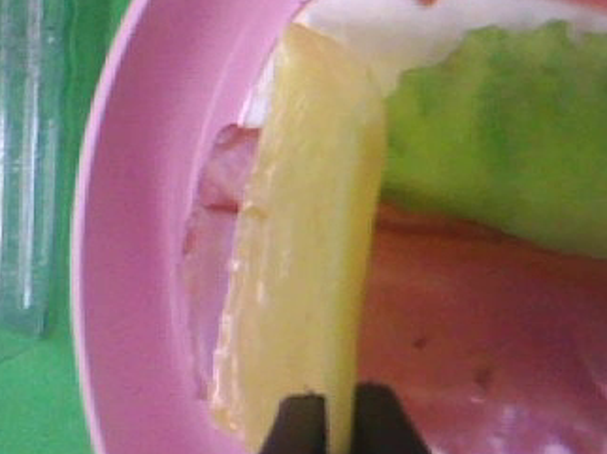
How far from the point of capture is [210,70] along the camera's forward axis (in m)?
0.198

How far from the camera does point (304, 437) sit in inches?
4.04

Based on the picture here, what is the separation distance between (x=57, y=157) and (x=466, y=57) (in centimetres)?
13.7

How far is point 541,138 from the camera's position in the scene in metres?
0.146

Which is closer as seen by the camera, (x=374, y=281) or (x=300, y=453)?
(x=300, y=453)

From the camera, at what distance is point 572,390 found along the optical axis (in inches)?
5.79

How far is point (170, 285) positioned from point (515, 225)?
91 mm

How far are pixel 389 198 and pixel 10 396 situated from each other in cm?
16.6

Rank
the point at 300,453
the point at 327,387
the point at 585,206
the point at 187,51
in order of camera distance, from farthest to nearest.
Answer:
the point at 187,51
the point at 585,206
the point at 327,387
the point at 300,453

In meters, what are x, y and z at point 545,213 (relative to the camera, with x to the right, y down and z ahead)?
(0.038, -0.002, 0.148)

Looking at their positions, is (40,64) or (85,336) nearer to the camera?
(85,336)

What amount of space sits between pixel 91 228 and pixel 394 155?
2.99 inches

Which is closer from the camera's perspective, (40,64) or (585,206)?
(585,206)

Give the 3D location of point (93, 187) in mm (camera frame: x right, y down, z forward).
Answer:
(-45, -8, 201)

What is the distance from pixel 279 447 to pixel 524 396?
0.209ft

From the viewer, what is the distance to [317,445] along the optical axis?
0.101m

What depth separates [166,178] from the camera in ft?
0.682

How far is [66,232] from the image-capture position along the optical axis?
25.7cm

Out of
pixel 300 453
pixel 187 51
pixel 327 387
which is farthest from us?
pixel 187 51

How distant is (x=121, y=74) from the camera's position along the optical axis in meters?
0.192

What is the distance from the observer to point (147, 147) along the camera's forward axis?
0.203 metres

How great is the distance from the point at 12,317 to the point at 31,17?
0.278 feet

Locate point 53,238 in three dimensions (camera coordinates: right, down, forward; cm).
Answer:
(-6.8, 0.3, 25.9)
